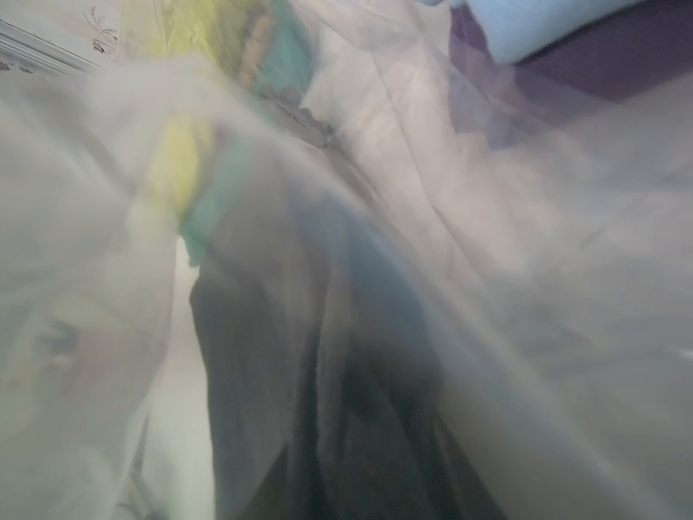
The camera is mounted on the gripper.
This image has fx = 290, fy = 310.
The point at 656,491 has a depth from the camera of 69 millimetres.
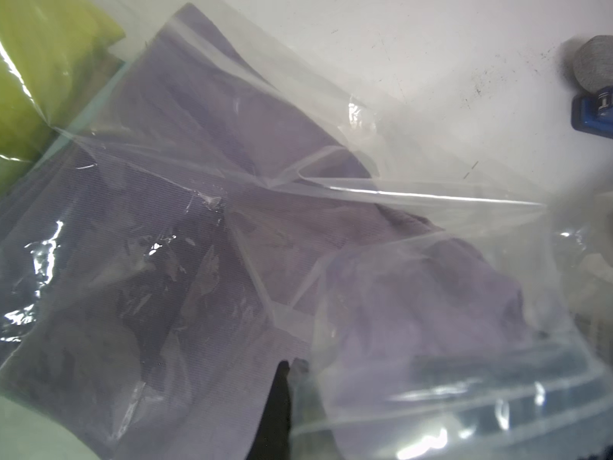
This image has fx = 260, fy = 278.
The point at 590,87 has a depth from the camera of 291 millimetres.
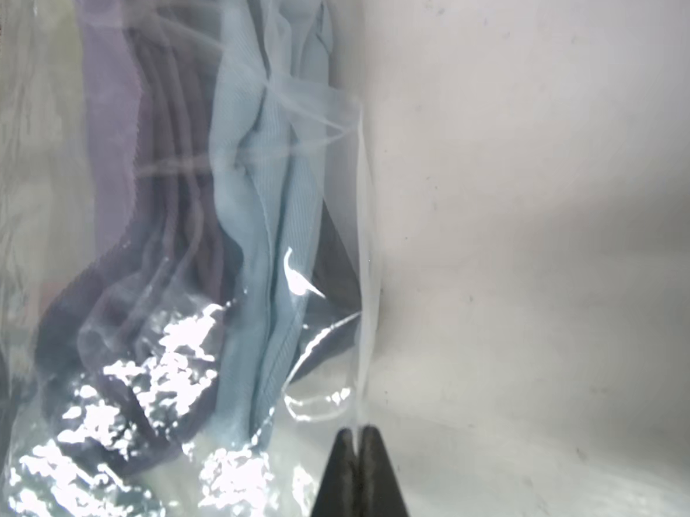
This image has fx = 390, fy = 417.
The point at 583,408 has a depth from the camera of 128 millimetres.
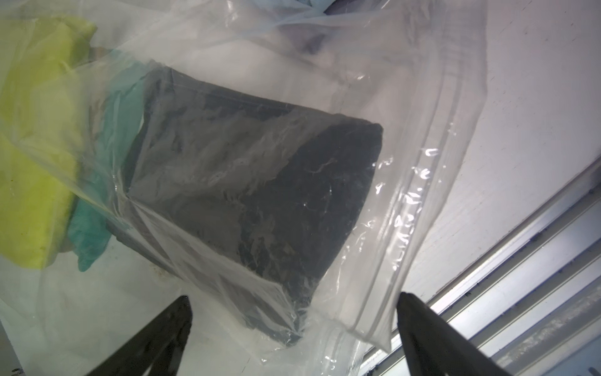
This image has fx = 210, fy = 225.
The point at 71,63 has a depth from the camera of 222 millimetres.
